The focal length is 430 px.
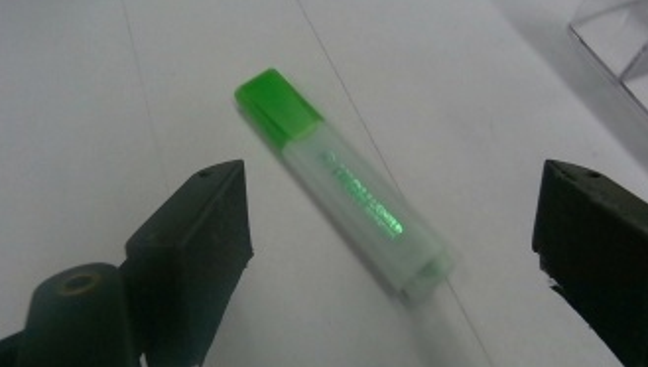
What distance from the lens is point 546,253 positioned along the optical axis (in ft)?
0.31

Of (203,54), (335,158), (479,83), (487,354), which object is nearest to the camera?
(487,354)

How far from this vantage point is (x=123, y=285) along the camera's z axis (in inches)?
2.65

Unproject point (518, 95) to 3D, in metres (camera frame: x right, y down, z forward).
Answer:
(0.092, -0.041, 0.194)

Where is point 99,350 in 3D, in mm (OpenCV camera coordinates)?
(-27, 20, 55)

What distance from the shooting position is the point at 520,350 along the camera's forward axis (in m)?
0.15

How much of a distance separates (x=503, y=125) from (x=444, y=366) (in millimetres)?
105

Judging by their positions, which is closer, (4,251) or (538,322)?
(538,322)

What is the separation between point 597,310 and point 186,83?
0.19m

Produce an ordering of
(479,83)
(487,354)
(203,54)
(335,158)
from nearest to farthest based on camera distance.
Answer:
(487,354) → (335,158) → (479,83) → (203,54)

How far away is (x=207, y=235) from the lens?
7.8 cm

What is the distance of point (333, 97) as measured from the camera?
0.658ft

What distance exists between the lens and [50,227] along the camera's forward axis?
0.18 metres

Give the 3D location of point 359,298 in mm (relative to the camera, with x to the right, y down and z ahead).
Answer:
(14, 43, 161)

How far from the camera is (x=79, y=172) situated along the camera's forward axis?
0.19 meters

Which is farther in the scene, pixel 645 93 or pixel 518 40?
pixel 518 40

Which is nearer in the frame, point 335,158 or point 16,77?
point 335,158

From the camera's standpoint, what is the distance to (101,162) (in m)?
0.20

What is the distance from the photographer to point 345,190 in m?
0.17

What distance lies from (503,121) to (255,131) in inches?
4.44

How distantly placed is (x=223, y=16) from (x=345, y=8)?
6.6cm

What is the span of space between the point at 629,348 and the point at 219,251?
0.247ft

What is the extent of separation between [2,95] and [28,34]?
0.04 m
